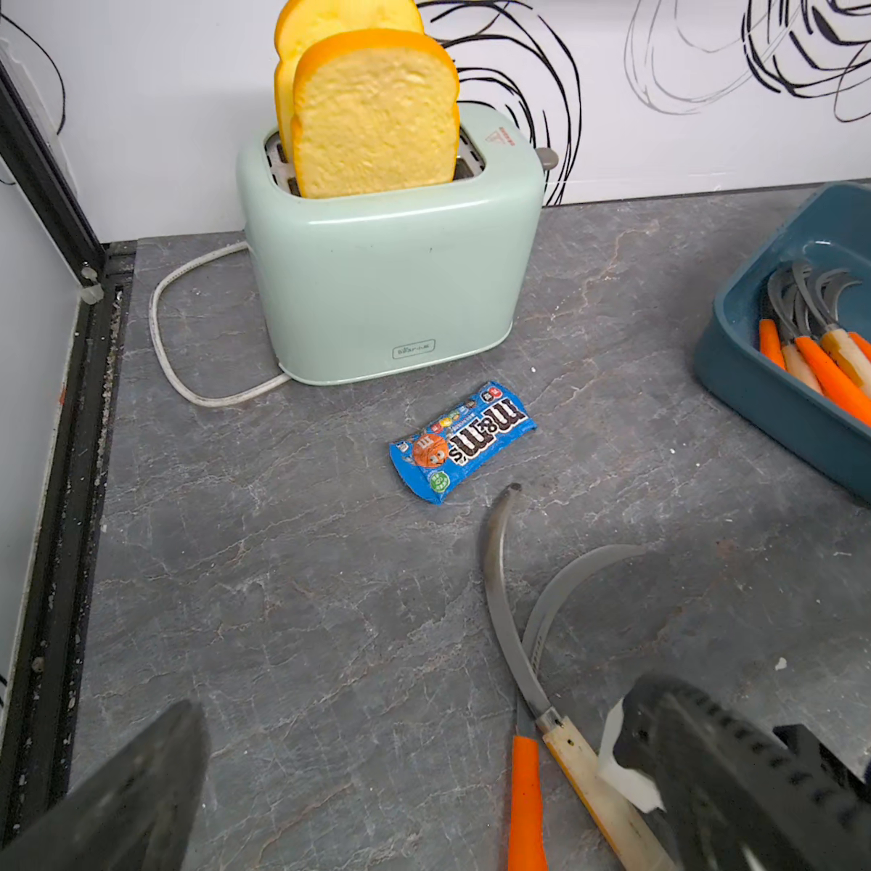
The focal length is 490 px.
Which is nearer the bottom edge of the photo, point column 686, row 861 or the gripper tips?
point column 686, row 861

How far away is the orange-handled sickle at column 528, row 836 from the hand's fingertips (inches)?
9.8 in

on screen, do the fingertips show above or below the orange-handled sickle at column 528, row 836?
above

